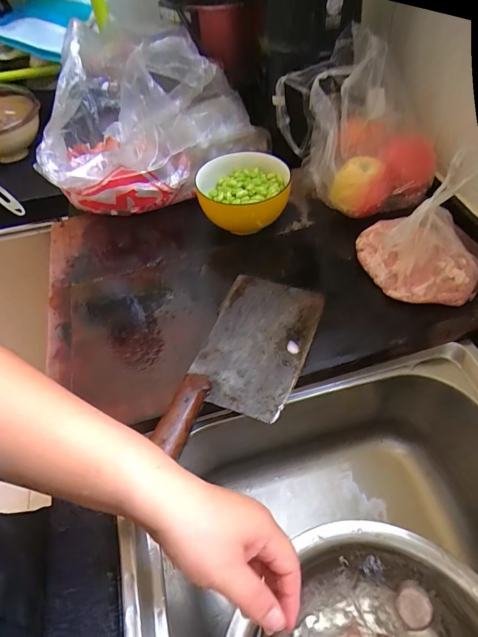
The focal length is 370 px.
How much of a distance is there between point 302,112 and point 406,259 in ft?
1.045

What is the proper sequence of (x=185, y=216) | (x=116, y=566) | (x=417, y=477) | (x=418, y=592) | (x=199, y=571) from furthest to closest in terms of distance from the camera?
(x=185, y=216), (x=417, y=477), (x=418, y=592), (x=116, y=566), (x=199, y=571)

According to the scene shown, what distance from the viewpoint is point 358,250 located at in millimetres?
506

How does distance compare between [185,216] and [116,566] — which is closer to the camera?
[116,566]

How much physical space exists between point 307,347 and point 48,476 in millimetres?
272

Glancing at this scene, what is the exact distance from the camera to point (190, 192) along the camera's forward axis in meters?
0.597

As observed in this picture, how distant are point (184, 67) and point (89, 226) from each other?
266 millimetres

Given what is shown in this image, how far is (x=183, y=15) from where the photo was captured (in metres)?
0.736

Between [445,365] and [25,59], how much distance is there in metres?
1.019

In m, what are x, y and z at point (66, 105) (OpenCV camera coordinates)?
(-0.231, -0.285, 0.501)

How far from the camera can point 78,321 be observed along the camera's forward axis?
0.481 metres

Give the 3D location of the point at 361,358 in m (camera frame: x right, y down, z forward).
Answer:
(0.137, 0.044, 0.419)

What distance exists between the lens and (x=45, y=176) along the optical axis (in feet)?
1.581

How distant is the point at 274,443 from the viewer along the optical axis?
52.6 cm

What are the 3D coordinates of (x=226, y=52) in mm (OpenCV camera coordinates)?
(-30, -647, 908)

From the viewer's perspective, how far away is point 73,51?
521 millimetres

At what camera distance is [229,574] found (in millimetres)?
225

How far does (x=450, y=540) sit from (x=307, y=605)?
21.8cm

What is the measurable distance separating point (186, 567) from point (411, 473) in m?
0.407

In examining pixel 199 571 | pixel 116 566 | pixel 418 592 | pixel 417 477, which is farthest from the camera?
pixel 417 477

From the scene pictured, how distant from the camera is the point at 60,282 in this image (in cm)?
51.7

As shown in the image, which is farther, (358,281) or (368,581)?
(358,281)

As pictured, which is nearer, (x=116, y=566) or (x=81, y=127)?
(x=116, y=566)
